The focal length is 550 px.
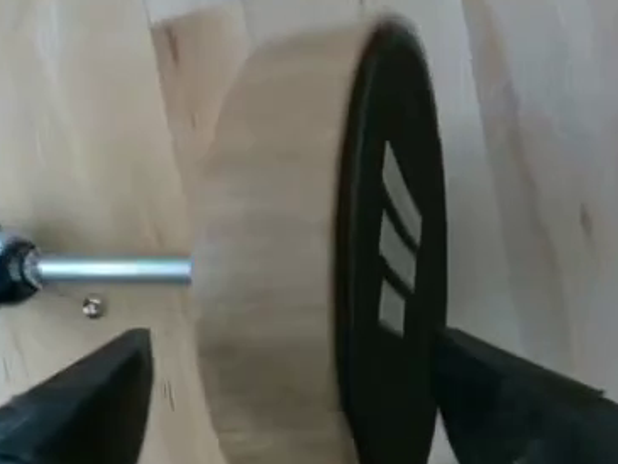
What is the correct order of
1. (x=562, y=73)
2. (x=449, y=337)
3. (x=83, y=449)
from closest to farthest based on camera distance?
(x=83, y=449) → (x=449, y=337) → (x=562, y=73)

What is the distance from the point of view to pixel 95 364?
3.28 inches

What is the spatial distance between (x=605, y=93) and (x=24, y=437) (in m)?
0.245

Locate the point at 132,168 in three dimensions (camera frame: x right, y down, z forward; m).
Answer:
(-0.086, -0.031, 0.260)

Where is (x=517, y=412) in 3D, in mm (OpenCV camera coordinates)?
(29, 26, 79)

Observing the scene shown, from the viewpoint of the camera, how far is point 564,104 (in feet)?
0.781

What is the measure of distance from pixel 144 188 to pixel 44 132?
0.060 metres

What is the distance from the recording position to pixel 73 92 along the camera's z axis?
261 mm

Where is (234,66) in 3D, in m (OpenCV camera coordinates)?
(-0.035, -0.075, 0.252)

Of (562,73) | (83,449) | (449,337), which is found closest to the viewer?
(83,449)

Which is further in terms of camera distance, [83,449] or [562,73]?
[562,73]

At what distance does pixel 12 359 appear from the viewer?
274mm

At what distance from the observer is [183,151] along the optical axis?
257mm

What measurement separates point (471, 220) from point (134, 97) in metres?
0.164

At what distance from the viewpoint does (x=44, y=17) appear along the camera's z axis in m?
0.260

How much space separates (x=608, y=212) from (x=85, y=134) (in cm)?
23.6

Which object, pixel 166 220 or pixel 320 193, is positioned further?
pixel 166 220

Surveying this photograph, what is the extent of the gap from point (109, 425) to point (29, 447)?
0.021m

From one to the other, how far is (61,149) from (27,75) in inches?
1.61

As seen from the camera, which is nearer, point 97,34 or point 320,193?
point 320,193

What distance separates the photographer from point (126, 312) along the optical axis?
10.43 inches

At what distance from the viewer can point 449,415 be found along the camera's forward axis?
0.326 ft

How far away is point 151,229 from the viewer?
0.857ft
